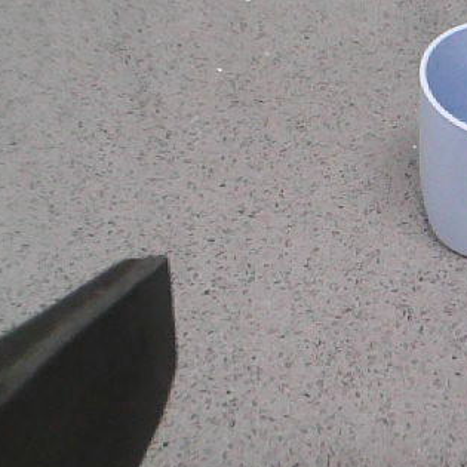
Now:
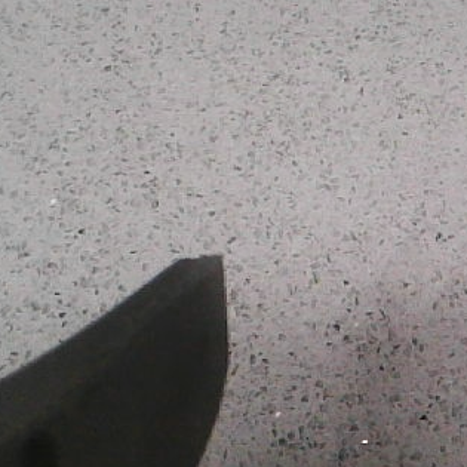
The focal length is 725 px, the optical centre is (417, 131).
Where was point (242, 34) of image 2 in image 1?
[322, 269]
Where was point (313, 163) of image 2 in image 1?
[374, 395]
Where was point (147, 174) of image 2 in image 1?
[228, 393]
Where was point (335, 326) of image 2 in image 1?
out of view
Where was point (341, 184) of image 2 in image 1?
[398, 418]
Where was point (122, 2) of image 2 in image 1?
[225, 234]
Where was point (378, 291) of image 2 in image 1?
out of view
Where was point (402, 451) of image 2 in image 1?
out of view
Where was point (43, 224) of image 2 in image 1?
hidden
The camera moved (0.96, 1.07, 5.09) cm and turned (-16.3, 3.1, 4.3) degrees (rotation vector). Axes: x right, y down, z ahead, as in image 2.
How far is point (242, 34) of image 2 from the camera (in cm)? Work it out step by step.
Match in image 1: (322, 269)
Lens distortion: small
Without the rotation = (322, 269) rotated by (16.3, -3.1, -4.3) degrees = (286, 69)
Parallax in x = 286 - 242 = 44 px
Pixels from centre = 286 - 417 = -131 px
Depth = (focal length * move right - pixels from centre * move ahead) / parallax = (725 * 0.96 - (-131) * 5.09) / 44 = (696 - (-666.79)) / 44 = 1362.79 / 44 = 31.0 cm
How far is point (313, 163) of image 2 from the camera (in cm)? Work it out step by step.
Match in image 1: (374, 395)
Lens distortion: small
Without the rotation = (374, 395) rotated by (16.3, -3.1, -4.3) degrees = (349, 182)
Parallax in x = 349 - 313 = 36 px
Pixels from centre = 349 - 417 = -68 px
Depth = (focal length * move right - pixels from centre * move ahead) / parallax = (725 * 0.96 - (-68) * 5.09) / 36 = (696 - (-346.12)) / 36 = 1042.12 / 36 = 28.9 cm
